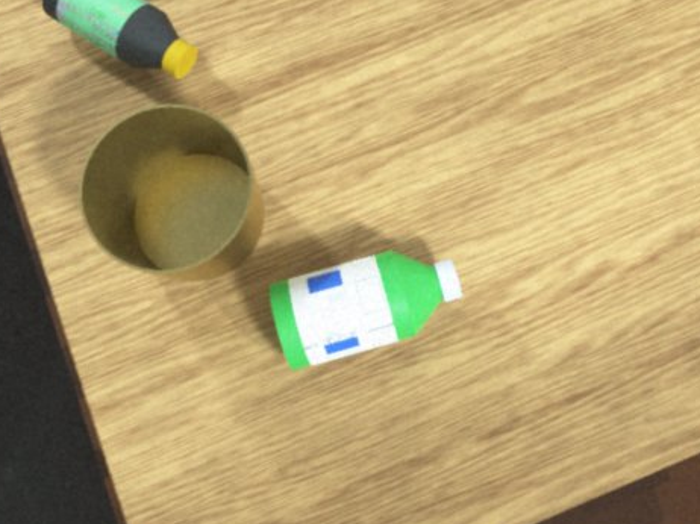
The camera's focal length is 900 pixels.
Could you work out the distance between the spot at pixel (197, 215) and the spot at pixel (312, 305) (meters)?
0.145

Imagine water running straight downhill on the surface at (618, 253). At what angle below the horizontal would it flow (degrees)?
0

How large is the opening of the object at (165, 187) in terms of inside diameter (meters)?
0.119

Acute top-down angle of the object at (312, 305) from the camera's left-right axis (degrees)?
15

